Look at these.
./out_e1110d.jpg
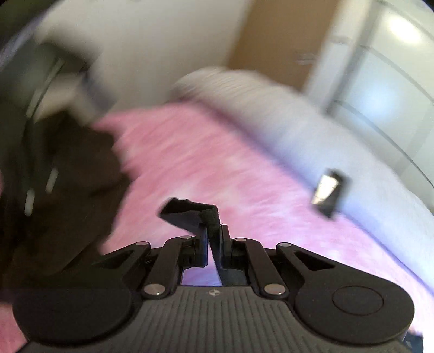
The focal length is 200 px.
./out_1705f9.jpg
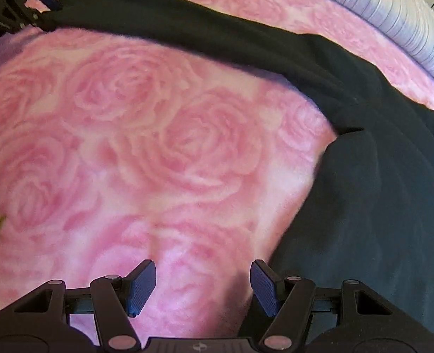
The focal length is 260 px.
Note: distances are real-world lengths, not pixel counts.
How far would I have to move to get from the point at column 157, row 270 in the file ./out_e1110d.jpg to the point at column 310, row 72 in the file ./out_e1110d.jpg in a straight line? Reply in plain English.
That's roughly 186.6cm.
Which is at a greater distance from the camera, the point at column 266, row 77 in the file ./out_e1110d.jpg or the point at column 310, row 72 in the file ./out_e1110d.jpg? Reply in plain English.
My answer is the point at column 266, row 77 in the file ./out_e1110d.jpg.
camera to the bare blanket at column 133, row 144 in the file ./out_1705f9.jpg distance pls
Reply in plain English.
The camera is 20.4cm from the bare blanket at column 133, row 144 in the file ./out_1705f9.jpg.
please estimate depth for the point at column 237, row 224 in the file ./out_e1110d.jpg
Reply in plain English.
The camera is 35.8cm from the point at column 237, row 224 in the file ./out_e1110d.jpg.
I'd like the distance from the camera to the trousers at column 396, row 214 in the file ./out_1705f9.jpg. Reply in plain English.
Roughly 23.3cm from the viewpoint.
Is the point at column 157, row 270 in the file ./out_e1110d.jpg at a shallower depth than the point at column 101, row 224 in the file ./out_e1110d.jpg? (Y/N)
Y
